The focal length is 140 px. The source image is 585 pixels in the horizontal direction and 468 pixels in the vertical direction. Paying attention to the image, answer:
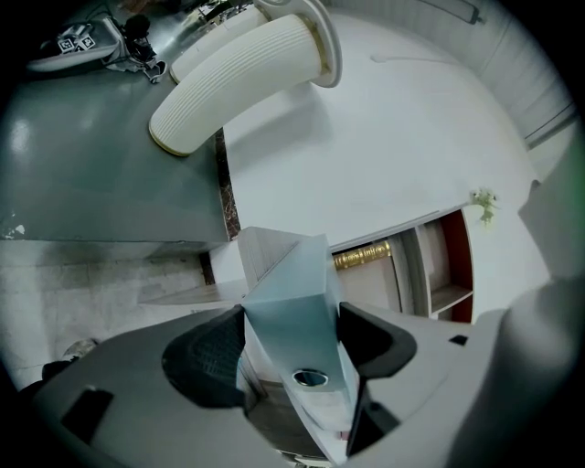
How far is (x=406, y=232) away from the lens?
0.391 metres

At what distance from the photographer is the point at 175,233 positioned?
16.98 inches

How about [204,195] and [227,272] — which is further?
[227,272]

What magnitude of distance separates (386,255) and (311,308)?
36.3 centimetres

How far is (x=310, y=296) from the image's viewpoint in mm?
71

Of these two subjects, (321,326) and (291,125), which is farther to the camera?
(291,125)

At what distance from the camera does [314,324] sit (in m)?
0.070

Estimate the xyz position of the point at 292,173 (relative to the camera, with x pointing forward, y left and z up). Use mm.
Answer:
(610, -4, 293)

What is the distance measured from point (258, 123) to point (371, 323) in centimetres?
98.9

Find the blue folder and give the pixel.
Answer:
(296,301)

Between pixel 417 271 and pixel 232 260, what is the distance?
0.796m

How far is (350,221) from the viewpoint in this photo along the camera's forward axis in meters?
0.526

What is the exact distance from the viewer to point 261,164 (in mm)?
660

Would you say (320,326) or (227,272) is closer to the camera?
(320,326)

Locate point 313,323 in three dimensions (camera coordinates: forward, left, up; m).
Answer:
(0.070, -0.012, -0.050)

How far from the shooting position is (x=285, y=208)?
0.611 m

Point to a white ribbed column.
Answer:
(238, 81)

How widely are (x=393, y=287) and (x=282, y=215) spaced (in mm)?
557

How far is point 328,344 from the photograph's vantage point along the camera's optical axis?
0.070 metres
